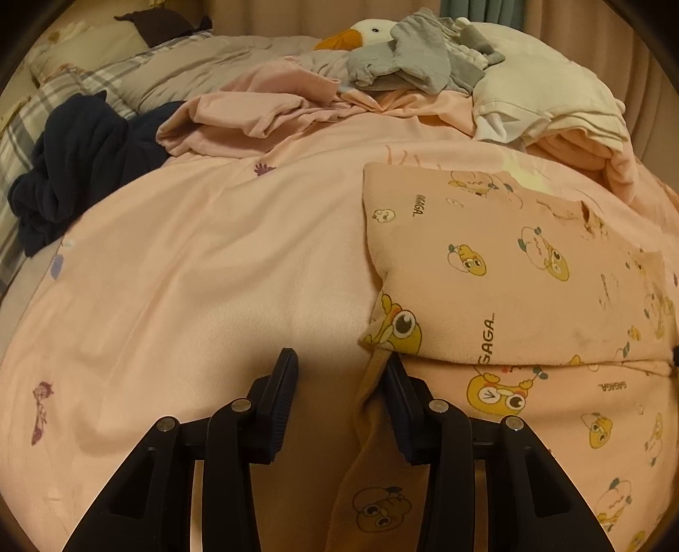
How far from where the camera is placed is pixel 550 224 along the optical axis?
0.534 ft

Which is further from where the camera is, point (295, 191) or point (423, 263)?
point (295, 191)

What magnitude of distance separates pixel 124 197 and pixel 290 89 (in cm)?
22.0

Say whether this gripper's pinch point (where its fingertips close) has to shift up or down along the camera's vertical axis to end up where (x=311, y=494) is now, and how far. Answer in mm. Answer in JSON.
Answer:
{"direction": "down", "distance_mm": 45}

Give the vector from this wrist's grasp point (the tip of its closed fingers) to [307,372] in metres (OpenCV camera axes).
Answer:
(-0.013, 0.000, -0.022)

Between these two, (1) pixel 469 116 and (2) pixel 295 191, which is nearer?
(2) pixel 295 191

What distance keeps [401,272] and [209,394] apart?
0.10 m

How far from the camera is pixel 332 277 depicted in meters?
0.14

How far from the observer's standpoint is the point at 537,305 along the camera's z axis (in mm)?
118

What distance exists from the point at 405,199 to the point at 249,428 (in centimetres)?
15.4

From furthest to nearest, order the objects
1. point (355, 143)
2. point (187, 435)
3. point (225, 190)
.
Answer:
point (355, 143), point (225, 190), point (187, 435)

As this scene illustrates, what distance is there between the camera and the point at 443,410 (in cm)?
7.4

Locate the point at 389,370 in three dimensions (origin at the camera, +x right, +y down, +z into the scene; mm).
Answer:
(20, 31, 98)

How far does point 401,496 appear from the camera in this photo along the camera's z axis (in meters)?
0.08

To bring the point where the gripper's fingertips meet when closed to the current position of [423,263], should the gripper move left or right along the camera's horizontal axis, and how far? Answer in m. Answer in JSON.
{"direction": "right", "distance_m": 0.042}

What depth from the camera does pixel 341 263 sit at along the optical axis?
14.2 cm

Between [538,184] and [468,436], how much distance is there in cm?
26.6

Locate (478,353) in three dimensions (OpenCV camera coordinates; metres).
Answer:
(0.063, 0.028, 0.103)

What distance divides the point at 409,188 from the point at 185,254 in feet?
0.52

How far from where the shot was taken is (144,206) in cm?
18.2

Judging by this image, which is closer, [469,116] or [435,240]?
[435,240]

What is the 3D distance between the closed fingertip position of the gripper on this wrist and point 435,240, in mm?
82

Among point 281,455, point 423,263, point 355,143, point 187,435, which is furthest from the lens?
point 355,143

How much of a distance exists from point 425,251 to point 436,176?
0.10 meters

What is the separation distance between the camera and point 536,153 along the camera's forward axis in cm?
24.0

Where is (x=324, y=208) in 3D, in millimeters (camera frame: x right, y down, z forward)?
(-9, -54, 168)

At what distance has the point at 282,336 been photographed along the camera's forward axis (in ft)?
0.39
